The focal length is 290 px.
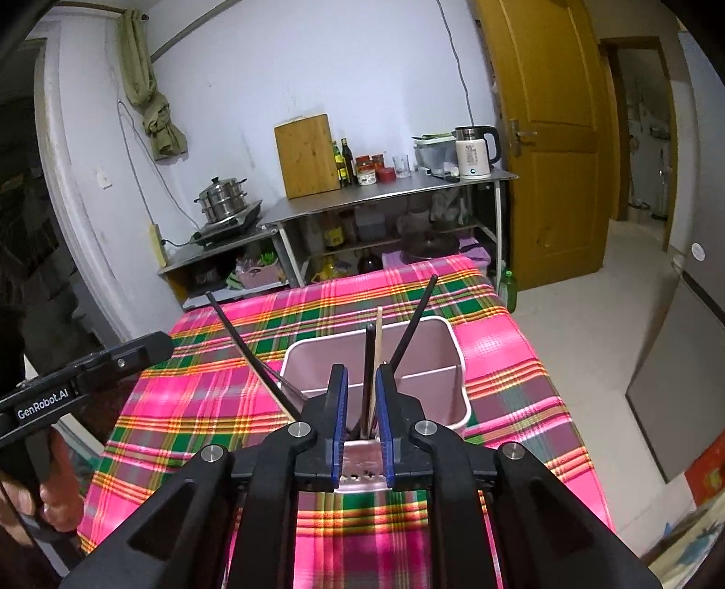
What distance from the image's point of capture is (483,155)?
1053 millimetres

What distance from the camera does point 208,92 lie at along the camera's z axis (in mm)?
1188

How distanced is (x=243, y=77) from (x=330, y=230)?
3.604 ft

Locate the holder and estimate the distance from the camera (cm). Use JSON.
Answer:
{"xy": [435, 343], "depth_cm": 25.5}

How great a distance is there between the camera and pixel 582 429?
77.0cm

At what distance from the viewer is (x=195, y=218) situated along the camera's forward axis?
157.0cm

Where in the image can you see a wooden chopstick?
(378,353)

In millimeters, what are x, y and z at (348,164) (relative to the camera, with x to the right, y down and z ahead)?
(-74, -713, 1448)

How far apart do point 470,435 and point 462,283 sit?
0.320 meters

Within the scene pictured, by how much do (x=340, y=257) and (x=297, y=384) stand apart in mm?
1474

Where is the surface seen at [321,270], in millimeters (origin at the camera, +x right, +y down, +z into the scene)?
(-239, -139, 1665)

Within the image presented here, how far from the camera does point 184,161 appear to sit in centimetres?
139.6

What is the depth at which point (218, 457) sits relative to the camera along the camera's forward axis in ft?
0.196

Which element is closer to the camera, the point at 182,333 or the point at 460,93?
the point at 182,333

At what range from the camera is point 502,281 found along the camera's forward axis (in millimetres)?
1368

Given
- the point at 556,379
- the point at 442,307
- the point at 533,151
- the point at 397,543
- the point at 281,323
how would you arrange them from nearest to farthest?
the point at 397,543 < the point at 442,307 < the point at 281,323 < the point at 556,379 < the point at 533,151

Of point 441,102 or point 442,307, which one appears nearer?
point 442,307

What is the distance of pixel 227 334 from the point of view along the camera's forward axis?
558 millimetres

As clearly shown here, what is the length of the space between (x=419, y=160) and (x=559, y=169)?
795mm
